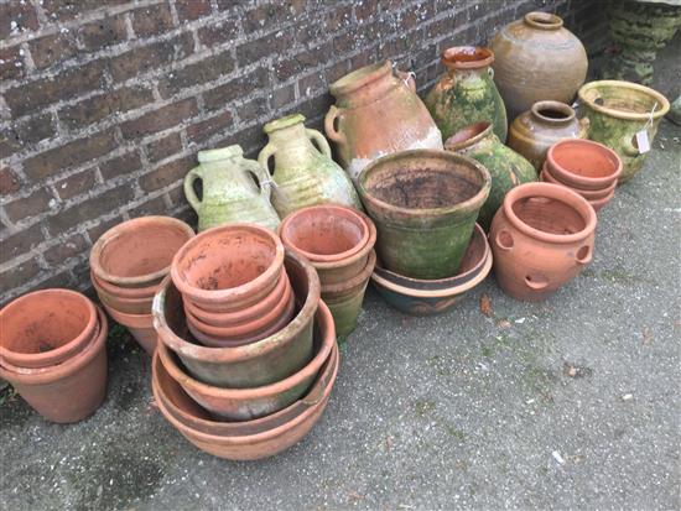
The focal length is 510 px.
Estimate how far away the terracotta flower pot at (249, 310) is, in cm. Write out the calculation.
Endpoints: (196, 318), (291, 286)
Real span ≈ 31.6 cm
Span in the image = √((291 - 196)² + (318 - 286)²) = 100 px
Depth = focal length × real span / span in the image = 510 × 31.6 / 100 = 161.2 cm
